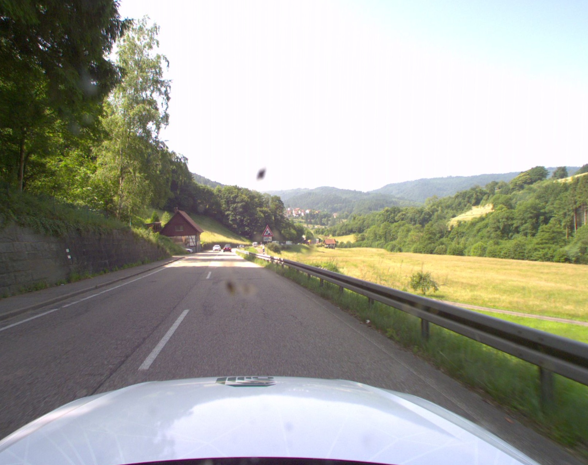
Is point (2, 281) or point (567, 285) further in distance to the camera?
point (567, 285)

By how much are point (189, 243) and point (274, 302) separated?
62.0 m

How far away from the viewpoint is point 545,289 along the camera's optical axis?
228ft

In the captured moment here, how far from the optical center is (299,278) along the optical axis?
44.9ft

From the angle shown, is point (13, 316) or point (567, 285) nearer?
point (13, 316)

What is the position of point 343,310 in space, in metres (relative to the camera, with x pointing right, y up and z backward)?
(1.02, -1.73, -8.12)

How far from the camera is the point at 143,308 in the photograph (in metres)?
8.03

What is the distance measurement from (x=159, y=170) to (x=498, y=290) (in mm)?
66729

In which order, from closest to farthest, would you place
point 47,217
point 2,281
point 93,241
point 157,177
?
point 2,281 → point 47,217 → point 93,241 → point 157,177

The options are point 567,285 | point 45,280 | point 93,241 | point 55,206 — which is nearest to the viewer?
point 45,280

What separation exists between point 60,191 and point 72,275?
1619cm

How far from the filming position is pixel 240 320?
22.5 ft

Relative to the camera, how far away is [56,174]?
2297 centimetres

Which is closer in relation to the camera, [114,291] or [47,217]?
[114,291]

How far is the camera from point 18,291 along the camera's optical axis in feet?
30.9

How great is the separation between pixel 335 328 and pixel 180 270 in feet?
51.7

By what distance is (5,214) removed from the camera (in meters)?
9.67

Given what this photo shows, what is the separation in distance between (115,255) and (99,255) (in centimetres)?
259

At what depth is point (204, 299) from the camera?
31.6ft

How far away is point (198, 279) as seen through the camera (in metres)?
15.0

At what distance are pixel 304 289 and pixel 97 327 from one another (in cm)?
687

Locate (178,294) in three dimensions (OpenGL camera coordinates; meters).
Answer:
(-3.67, -1.89, -10.51)

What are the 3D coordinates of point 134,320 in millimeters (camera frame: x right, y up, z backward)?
(-3267, -1765, -6703)
